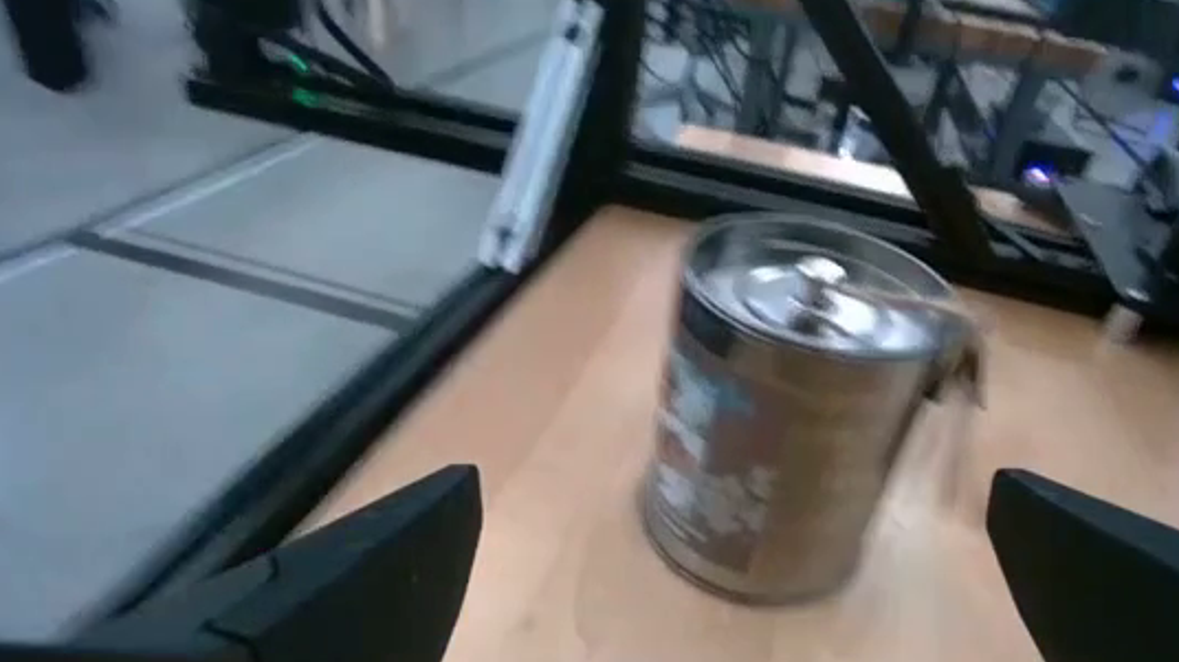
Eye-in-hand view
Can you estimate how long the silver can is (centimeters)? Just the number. 11.1
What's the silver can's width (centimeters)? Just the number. 6.6
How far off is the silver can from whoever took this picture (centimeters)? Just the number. 17.1
